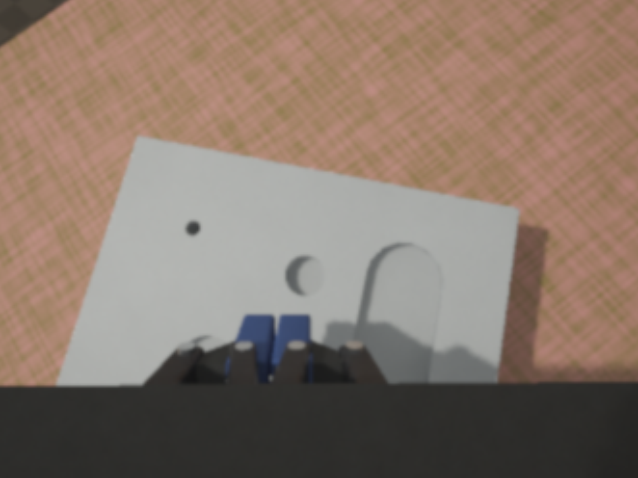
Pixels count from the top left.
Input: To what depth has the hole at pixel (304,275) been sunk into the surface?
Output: 7 mm
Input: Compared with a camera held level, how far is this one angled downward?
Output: 81 deg
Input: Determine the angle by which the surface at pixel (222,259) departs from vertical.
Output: 90 deg
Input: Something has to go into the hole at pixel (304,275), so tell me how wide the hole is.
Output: 17 mm
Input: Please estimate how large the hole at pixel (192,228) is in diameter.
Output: 7 mm
